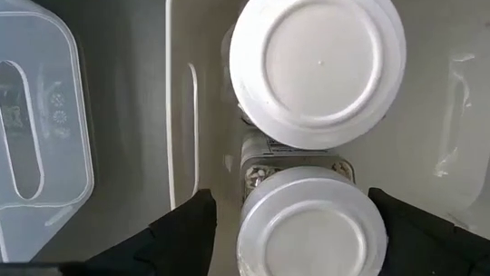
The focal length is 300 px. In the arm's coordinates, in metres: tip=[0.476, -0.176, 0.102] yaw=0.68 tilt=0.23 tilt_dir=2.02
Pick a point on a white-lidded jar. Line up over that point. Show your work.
White-lidded jar: pixel (317, 51)
Spot straight below the gripper: (289, 207)
Error right in the image ≈ 0.001 m
Error up in the image ≈ 0.048 m
Image right, in the arm's axes = (cos(yaw), sin(yaw)) = (cos(0.68), sin(0.68)) = (0.778, 0.629)
Image up, in the arm's axes = (-sin(yaw), cos(yaw)) = (-0.629, 0.778)
Move = error right × image right + error up × image up = 0.001 × (0.778, 0.629) + 0.048 × (-0.629, 0.778) = (-0.029, 0.038) m
Goal = tip + move = (0.476, -0.176) + (-0.029, 0.038) = (0.447, -0.138) m
Distance to move = √((-0.029)² + 0.038²) = 0.048 m
Lined up to begin with (within 0.02 m)? 0.048 ≥ 0.02, so no
